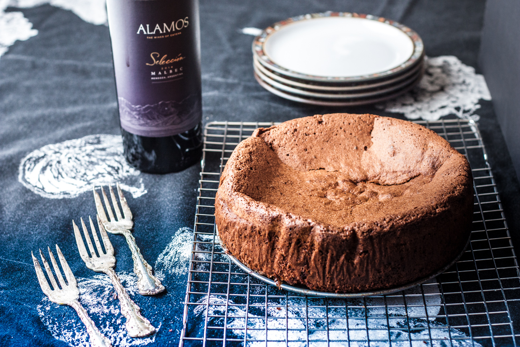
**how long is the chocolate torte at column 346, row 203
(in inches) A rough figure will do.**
8 in.

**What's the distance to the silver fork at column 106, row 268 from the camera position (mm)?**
619 mm.

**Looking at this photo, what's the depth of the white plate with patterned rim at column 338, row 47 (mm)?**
856 mm.

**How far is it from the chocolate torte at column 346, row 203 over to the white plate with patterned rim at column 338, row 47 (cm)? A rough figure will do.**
29 cm.

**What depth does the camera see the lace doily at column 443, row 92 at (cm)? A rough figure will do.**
84 cm.

